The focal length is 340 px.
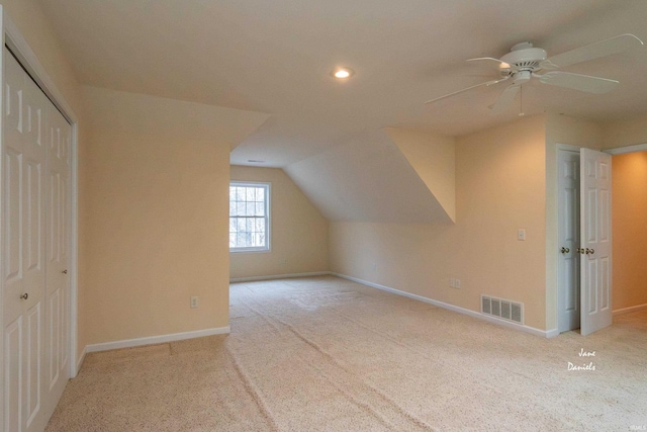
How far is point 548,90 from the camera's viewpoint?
9.78 feet

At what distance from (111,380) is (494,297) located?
4.04 m

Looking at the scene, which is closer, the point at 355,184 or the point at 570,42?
the point at 570,42

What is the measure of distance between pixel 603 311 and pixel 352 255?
162 inches

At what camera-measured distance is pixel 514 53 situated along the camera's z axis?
2018mm

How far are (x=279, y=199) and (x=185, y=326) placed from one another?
4.10m

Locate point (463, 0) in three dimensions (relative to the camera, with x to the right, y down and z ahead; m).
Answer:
(0.72, -1.11, 1.75)

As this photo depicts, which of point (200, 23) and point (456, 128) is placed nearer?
point (200, 23)

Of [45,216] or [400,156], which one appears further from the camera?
[400,156]

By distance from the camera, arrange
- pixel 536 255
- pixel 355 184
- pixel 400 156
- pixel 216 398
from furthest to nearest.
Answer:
1. pixel 355 184
2. pixel 400 156
3. pixel 536 255
4. pixel 216 398

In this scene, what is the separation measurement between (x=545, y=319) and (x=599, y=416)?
155 centimetres

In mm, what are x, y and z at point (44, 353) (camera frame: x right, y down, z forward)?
(-1701, 839, 2084)

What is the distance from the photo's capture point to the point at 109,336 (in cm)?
337

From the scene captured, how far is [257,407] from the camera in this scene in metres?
2.33

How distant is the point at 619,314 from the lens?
441cm

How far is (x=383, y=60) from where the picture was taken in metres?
2.42

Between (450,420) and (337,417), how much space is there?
711 millimetres

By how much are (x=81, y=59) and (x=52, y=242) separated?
51.0 inches

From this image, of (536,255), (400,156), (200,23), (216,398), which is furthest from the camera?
(400,156)

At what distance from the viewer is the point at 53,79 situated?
82.1 inches

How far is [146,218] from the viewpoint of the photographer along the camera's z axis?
3.54 metres

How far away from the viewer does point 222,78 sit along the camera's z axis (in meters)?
2.72

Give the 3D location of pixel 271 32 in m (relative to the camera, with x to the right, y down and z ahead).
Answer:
(-0.32, -1.11, 2.07)
